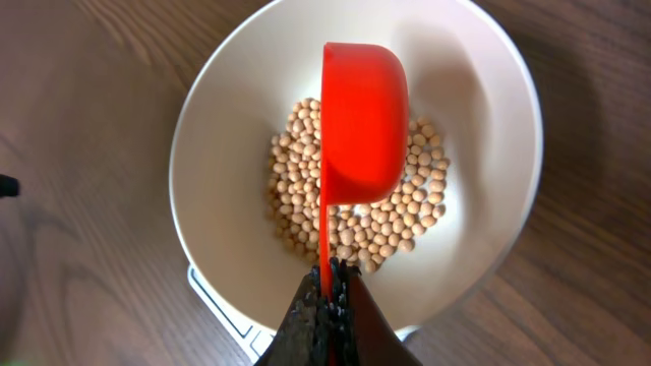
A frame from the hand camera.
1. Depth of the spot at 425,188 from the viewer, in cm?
~18.6 cm.
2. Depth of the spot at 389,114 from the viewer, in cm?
~10.2 cm.
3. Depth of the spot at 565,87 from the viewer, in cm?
~20.7 cm.
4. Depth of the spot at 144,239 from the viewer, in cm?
~29.6 cm.
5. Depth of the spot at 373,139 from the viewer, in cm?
~10.1 cm.
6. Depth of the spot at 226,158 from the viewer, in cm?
~19.4 cm.
